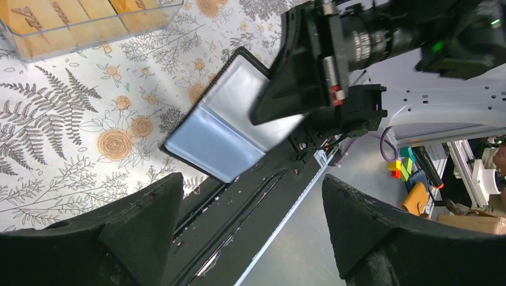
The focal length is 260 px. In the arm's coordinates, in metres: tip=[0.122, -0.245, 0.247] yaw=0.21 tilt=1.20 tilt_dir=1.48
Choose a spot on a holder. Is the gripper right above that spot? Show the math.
Holder: pixel (41, 44)
Spot straight below the gripper: (142, 192)
Offset right in the image ≈ -0.127 m
Offset up in the image ≈ 0.161 m
Image right, in the arm's axes = (cos(yaw), sin(yaw)) = (cos(0.21), sin(0.21)) = (0.978, 0.208)
Image up, in the arm's axes = (-sin(yaw), cos(yaw)) = (-0.208, 0.978)
Move = offset right · image right + offset up · image up = -0.127 · (0.978, 0.208) + 0.161 · (-0.208, 0.978) = (-0.158, 0.131) m
New position = tip + move = (0.122, -0.245) + (-0.158, 0.131) = (-0.036, -0.114) m
Length of the move = √((-0.158)² + 0.131²) = 0.205 m
Lined up (within 0.02 m)? 0.205 ≥ 0.02, so no
